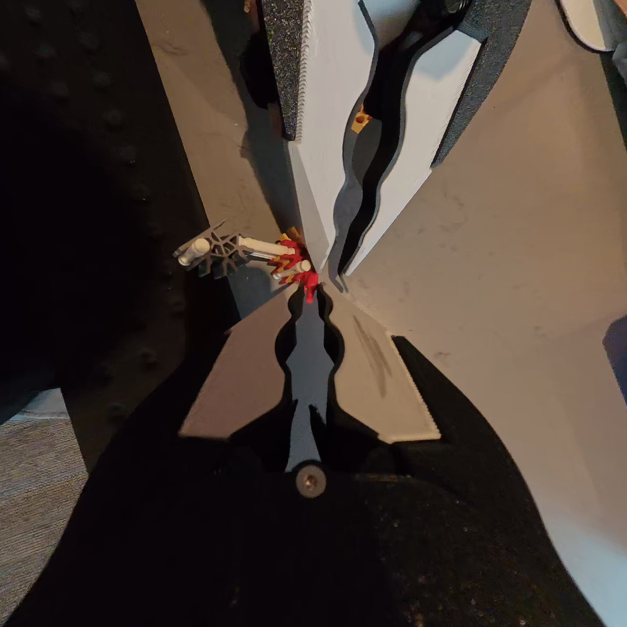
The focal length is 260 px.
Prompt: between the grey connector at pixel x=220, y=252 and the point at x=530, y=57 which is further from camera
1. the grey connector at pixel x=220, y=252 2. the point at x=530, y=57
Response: 2.

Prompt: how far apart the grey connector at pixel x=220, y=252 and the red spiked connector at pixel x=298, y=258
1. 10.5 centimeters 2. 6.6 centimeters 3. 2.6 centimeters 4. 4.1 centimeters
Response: 4.

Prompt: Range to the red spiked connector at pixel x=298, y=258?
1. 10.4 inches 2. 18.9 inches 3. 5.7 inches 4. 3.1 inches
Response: 3.

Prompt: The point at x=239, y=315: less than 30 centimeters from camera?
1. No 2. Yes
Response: 2.

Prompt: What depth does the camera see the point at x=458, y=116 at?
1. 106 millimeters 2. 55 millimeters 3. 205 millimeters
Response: 1.

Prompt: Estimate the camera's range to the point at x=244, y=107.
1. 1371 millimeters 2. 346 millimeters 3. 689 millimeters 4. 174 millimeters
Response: 4.

